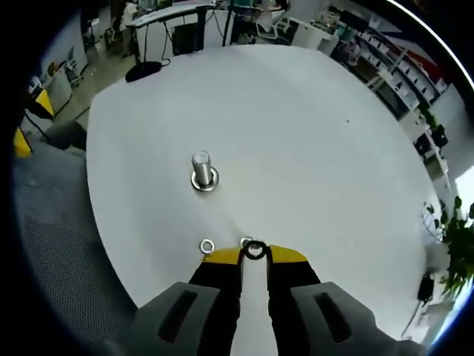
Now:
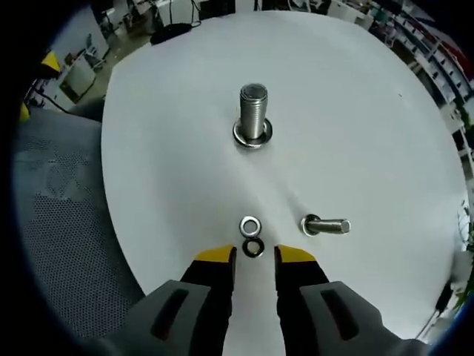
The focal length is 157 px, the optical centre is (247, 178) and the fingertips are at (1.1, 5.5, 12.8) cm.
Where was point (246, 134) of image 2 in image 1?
[200, 182]
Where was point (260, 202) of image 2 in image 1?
[213, 229]
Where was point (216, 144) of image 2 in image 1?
[180, 188]
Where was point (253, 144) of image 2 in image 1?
[206, 188]
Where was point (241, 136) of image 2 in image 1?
[197, 183]
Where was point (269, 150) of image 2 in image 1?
[219, 191]
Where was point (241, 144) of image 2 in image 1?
[196, 189]
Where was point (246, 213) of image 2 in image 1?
[204, 236]
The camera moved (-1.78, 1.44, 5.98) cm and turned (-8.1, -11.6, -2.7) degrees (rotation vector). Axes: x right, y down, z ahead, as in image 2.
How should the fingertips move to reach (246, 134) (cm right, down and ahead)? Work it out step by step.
In image 1: (200, 182)
Lens distortion: small
Without the rotation = (200, 182) rotated by (8.1, 11.6, 2.7) degrees = (233, 159)
Parallax in y = 159 - 134 = 25 px
Pixels from centre = 159 - 178 = -19 px
Depth = (focal length * move down - pixels from centre * move ahead) / parallax = (157 * 1.44 - (-19) * 5.98) / 25 = (226.08 - (-113.62)) / 25 = 339.7 / 25 = 13.6 cm
Right of the camera = (x - centre x) * depth / focal length = (246 - 247) * 13.6 / 157 = -0.1 cm
Down from the camera = (y - centre y) * depth / focal length = (134 - 178) * 13.6 / 157 = -3.8 cm
Offset = (right, down, depth) - fingertips = (-0.1, -3.8, 13.6) - (1.1, 5.5, 12.8) = (-1.2, -9.3, 0.8) cm
Between the fingers? no
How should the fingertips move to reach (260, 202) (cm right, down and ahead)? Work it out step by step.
In image 1: (213, 229)
Lens distortion: too large to triangulate
Depth by eye ≈ 14.2 cm
Right of the camera = (x - centre x) * depth / focal length = (260 - 247) * 14.2 / 157 = 1.2 cm
Down from the camera = (y - centre y) * depth / focal length = (202 - 178) * 14.2 / 157 = 2.2 cm
Offset = (right, down, depth) - fingertips = (1.2, 2.2, 14.2) - (1.1, 5.5, 12.8) = (0.1, -3.3, 1.4) cm
Between the fingers? no
